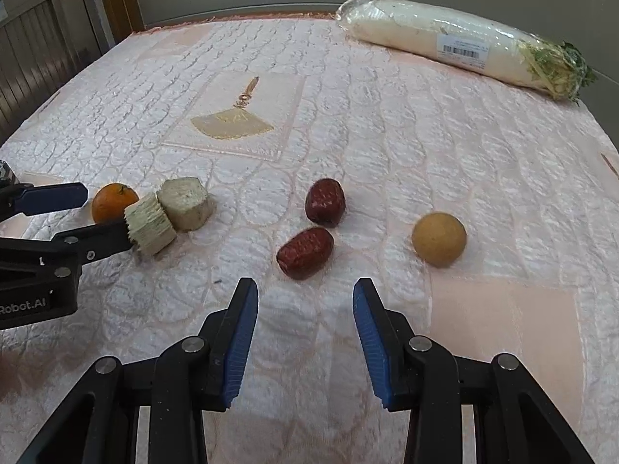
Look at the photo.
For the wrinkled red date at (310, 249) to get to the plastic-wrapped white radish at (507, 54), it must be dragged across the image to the right.
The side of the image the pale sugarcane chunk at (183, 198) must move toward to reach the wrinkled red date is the right.
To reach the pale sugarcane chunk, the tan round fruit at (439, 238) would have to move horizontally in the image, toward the left.
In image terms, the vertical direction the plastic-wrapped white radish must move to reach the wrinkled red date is down.
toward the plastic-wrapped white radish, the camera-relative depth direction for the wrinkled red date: farther
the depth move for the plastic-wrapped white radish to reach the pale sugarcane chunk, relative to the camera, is closer
